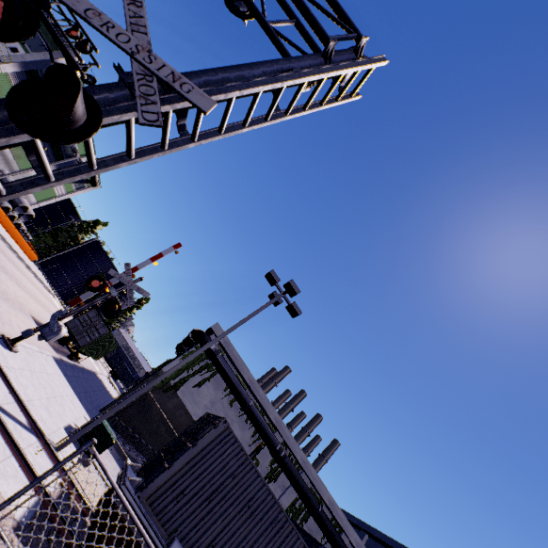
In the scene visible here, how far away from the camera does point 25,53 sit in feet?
101

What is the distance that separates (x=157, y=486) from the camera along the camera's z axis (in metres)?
7.24

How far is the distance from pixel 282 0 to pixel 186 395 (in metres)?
24.9

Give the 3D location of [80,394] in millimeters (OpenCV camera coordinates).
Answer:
(-11997, 7443, 18315)

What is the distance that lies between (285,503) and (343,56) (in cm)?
2925

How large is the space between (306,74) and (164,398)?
24.7 metres

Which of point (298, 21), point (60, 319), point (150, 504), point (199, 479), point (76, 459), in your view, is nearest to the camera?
point (298, 21)

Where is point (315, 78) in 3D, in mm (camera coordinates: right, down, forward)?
(650, -3071, 4801)

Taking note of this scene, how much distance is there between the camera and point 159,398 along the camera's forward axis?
2341cm

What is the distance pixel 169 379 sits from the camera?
924 inches

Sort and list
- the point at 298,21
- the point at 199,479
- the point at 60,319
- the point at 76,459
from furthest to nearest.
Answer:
1. the point at 60,319
2. the point at 76,459
3. the point at 199,479
4. the point at 298,21

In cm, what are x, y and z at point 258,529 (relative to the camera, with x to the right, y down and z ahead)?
(-42, 674, 784)

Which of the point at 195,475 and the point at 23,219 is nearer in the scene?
the point at 195,475

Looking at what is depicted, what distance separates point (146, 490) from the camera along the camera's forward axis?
7.13m

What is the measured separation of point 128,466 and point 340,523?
80.4 feet

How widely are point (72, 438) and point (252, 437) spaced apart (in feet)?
61.4

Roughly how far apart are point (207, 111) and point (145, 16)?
4.60ft

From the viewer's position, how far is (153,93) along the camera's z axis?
3.22 metres

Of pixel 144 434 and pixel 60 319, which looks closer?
pixel 60 319

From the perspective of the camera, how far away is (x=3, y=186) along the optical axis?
313 cm

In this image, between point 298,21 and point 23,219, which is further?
point 23,219

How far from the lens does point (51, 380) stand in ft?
44.3

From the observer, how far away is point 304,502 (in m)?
24.0
